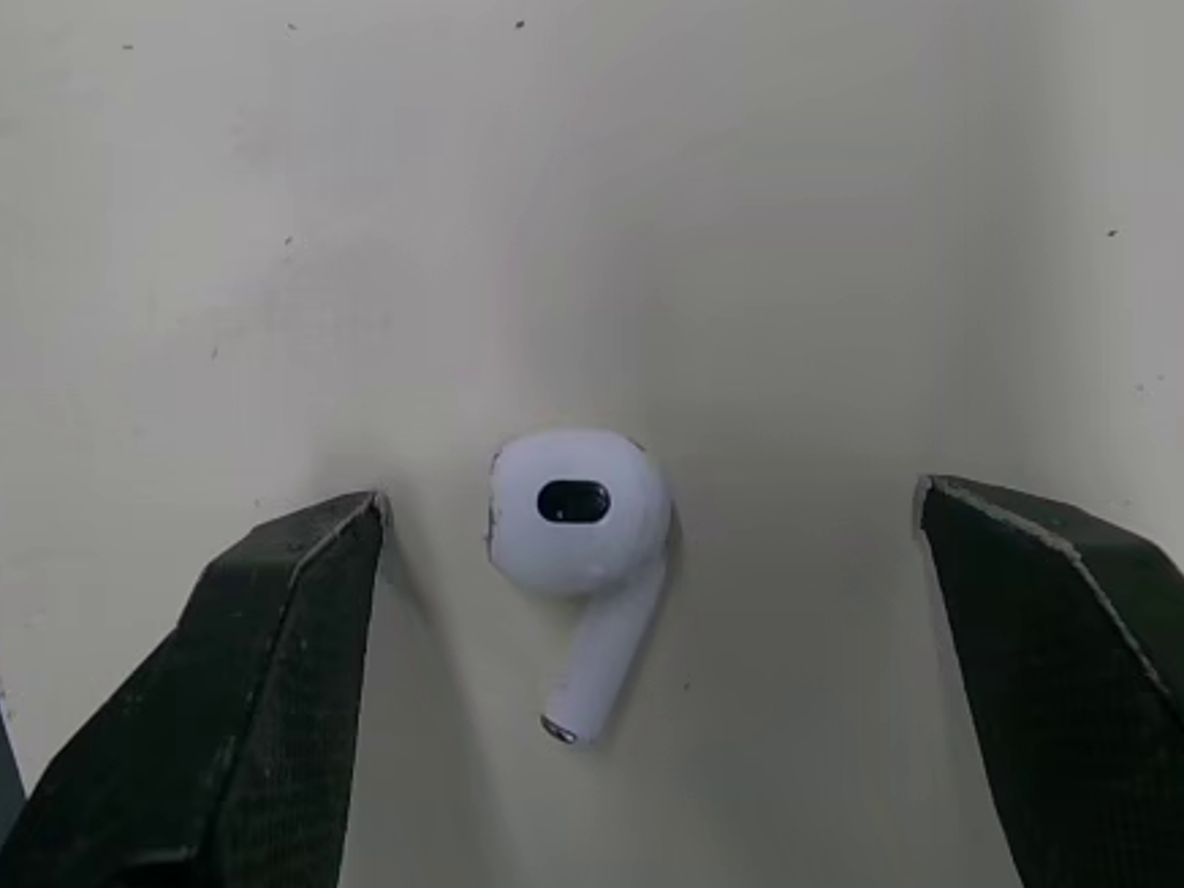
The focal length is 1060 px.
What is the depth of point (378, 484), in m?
0.112
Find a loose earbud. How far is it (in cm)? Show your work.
Pixel: (579, 514)
Edge pixels: (581, 430), (581, 742)
Span in the image = 742 − 430 = 312 px
Real span ≈ 3.3 cm
Depth = focal length × real span / span in the image = 1060 × 3.3 / 312 = 11.2 cm
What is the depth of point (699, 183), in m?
0.109
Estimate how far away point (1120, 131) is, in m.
0.110
